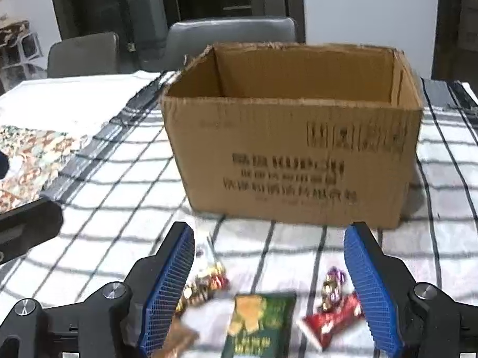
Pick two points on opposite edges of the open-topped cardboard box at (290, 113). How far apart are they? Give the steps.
Actual span ≈ 20.8 cm
Edges: (283, 222), (296, 43)
Span in pixels = √((296 - 283)² + (222 - 43)²) = 179 px
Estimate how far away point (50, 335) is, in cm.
5.8
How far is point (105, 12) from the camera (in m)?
1.707
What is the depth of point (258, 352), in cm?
20.4
